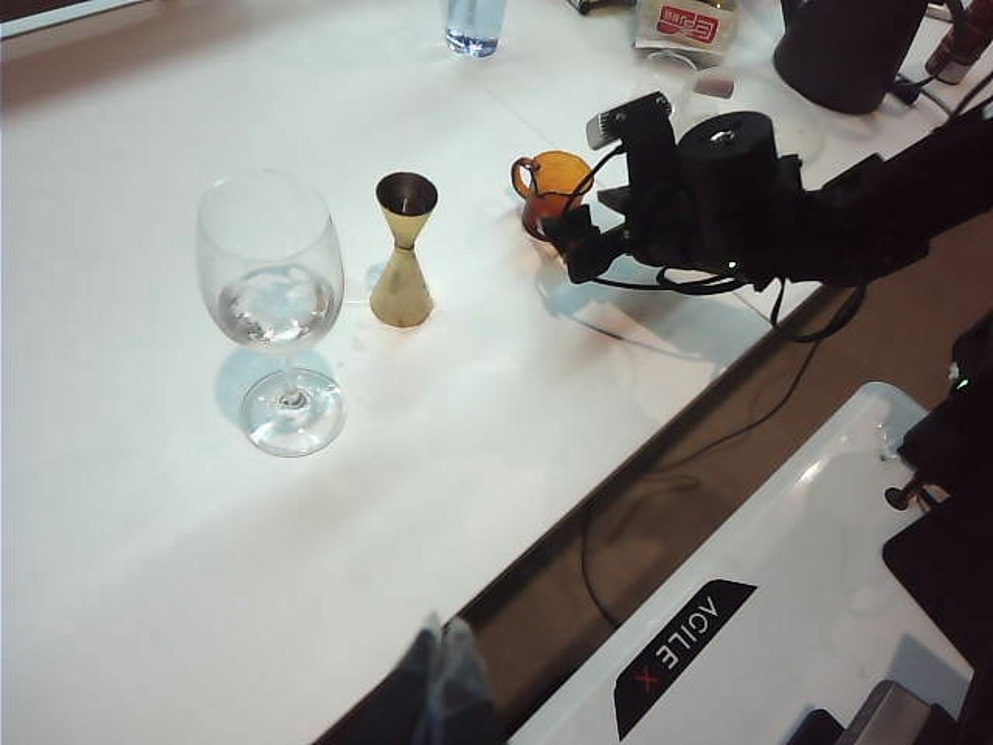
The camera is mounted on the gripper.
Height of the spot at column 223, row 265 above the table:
0.192 meters
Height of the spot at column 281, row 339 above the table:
0.142 meters
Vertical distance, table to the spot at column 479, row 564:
0.000 meters
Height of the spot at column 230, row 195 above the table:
0.200 meters
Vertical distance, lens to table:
0.478 meters
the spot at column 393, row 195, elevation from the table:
0.119 meters
